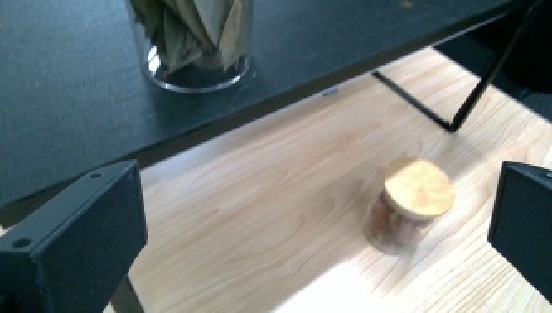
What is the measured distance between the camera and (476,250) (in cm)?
44.3

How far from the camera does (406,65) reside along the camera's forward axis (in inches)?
27.91

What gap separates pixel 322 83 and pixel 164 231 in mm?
296

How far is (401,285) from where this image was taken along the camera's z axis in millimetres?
409

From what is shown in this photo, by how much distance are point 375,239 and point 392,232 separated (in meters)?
0.04

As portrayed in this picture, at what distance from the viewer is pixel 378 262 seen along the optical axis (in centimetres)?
42.6

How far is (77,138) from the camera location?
186 mm

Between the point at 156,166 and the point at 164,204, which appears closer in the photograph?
the point at 164,204

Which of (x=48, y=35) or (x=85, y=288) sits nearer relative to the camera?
(x=85, y=288)

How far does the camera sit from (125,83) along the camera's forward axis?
0.704 feet

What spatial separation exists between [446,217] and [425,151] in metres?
0.12

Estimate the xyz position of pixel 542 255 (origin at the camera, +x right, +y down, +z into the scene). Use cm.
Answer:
(5.9, 2.2, 7.8)

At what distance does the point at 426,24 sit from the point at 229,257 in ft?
1.03

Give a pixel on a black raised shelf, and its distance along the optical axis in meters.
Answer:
(40, 77), 0.216 meters

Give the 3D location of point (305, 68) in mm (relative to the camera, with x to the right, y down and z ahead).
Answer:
(19, -57, 231)

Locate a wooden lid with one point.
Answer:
(410,204)

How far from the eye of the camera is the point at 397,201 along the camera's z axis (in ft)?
1.17

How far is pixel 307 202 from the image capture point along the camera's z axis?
47.8cm

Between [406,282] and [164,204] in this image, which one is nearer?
[406,282]
